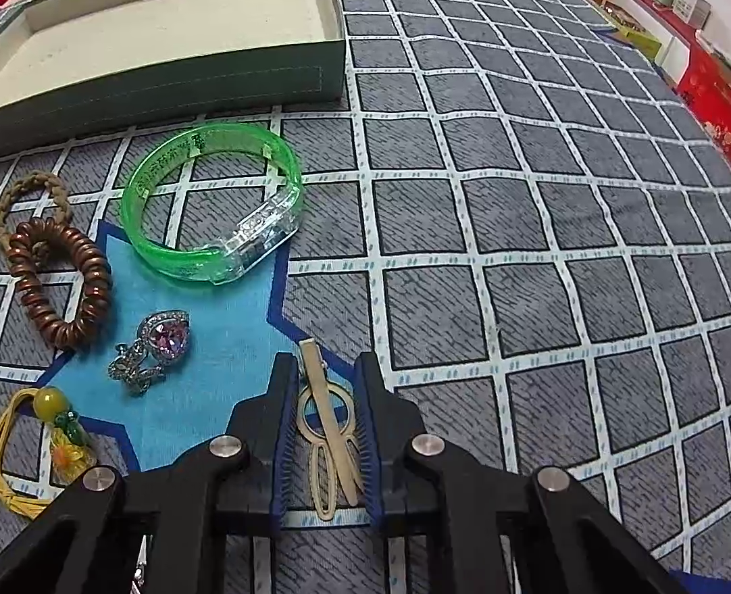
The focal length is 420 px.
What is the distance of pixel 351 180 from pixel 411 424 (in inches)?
4.34

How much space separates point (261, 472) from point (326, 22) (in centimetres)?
25.0

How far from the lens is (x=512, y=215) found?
168 millimetres

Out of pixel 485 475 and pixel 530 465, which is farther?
pixel 530 465

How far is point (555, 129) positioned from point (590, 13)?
0.26m

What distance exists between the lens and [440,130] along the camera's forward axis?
192 millimetres

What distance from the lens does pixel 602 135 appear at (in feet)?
0.67

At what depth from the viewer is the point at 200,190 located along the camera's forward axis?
6.36 inches

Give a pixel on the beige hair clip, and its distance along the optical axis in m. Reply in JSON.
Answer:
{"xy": [328, 440], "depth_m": 0.121}

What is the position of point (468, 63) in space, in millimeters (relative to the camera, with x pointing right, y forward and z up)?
(67, 221, 141)

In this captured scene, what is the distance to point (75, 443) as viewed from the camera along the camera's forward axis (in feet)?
0.33

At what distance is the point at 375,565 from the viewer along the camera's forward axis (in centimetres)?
10.5

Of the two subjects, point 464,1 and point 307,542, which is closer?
point 307,542

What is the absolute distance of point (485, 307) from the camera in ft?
0.48

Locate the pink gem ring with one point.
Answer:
(155, 349)

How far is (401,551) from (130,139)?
21.3 centimetres

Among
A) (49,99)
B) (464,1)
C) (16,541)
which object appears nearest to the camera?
(16,541)

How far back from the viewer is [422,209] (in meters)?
0.17

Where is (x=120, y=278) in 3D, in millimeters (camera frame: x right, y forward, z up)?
(-94, 140, 6)
